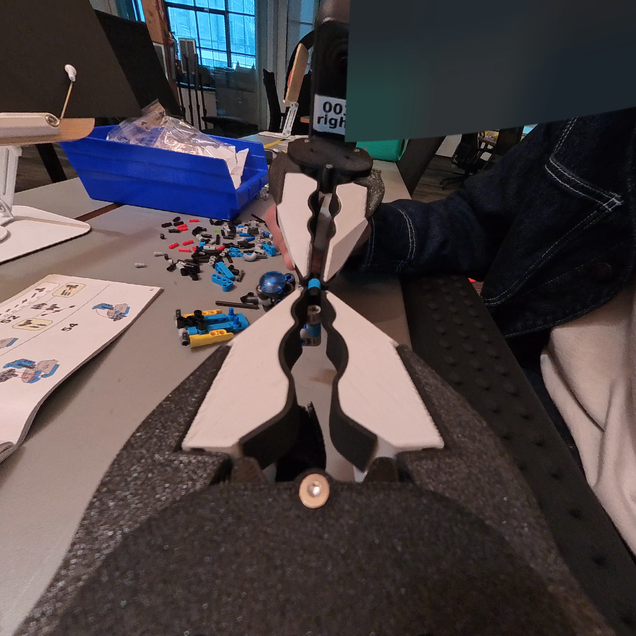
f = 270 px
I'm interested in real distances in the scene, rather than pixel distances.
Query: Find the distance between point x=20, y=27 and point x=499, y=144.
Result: around 416.4 centimeters
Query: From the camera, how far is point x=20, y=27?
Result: around 28.8 centimeters
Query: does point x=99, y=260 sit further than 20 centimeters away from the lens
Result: yes
